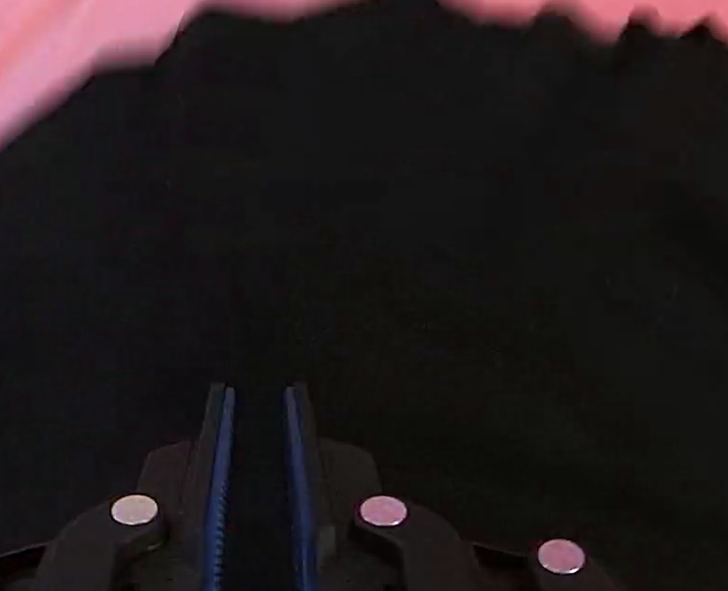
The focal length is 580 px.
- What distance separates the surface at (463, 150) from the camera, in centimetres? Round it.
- 18 centimetres
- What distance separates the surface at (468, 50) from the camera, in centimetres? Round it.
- 20 centimetres
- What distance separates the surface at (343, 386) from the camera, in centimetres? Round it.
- 15 centimetres
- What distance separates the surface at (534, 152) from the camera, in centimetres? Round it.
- 17 centimetres
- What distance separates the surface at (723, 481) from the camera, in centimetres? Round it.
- 12 centimetres
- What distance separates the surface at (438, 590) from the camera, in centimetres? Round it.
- 6 centimetres
